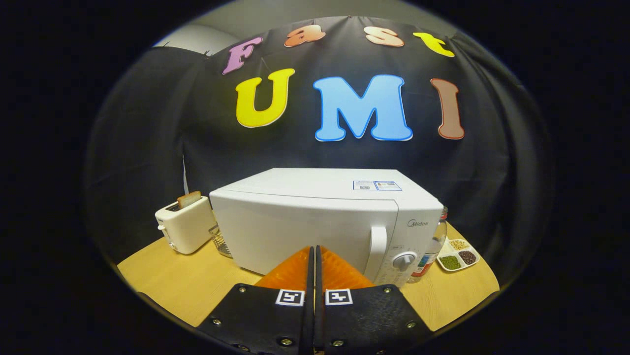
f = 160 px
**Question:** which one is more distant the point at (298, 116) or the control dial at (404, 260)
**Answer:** point at (298, 116)

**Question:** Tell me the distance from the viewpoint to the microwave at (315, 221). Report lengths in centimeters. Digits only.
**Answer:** 21.0

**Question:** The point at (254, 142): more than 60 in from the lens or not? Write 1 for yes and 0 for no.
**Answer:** 0

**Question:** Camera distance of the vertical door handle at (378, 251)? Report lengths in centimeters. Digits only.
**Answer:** 18.0

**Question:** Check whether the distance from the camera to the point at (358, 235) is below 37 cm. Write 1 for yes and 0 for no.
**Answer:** 1

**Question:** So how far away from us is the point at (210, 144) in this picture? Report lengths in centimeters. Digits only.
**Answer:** 67.6

